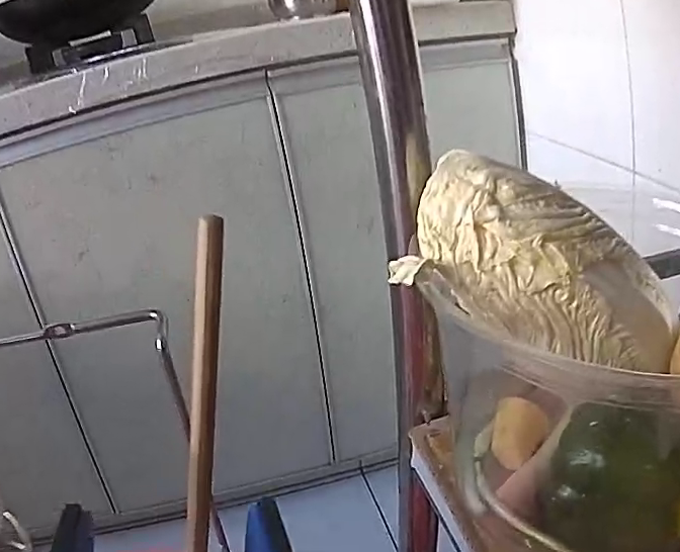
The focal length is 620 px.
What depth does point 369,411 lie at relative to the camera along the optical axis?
1054mm

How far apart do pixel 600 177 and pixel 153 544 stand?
3.018ft

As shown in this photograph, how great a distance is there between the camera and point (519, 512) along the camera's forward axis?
0.344m

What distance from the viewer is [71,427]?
0.898 metres

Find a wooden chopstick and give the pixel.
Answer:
(200, 441)

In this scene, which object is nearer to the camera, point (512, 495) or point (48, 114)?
point (512, 495)

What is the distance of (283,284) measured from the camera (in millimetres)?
918

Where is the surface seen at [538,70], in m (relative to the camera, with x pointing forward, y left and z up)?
(0.860, -0.306, 0.303)

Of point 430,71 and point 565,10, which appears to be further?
point 430,71

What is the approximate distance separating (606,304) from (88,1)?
865mm

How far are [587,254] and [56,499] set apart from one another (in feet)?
3.144

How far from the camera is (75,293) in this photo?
2.705 ft

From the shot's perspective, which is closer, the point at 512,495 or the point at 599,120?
the point at 512,495

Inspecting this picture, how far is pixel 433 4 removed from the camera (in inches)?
32.28

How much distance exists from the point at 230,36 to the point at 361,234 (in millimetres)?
339

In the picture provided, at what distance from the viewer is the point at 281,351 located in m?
0.958

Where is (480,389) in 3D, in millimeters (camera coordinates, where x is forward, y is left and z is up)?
(382, -90, -68)

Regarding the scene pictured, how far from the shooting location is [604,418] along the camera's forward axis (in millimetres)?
309

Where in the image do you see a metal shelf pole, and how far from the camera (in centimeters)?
(387,178), 40.4 centimeters
